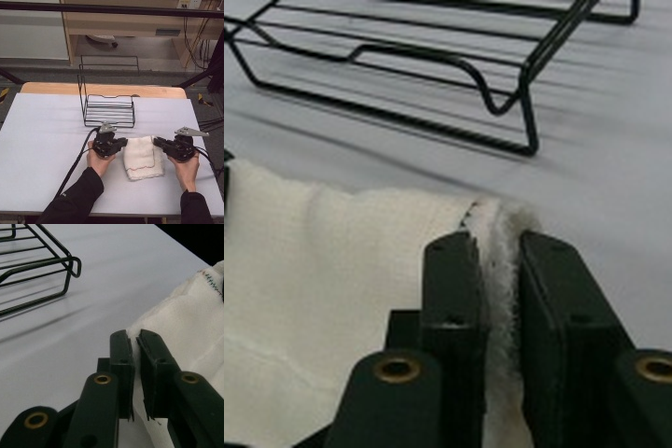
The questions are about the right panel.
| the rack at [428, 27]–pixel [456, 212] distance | 26 centimeters |
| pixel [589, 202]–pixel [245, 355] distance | 14 centimeters |
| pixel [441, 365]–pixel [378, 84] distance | 26 centimeters |
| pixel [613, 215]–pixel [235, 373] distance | 14 centimeters |
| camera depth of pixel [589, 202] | 22 centimeters |
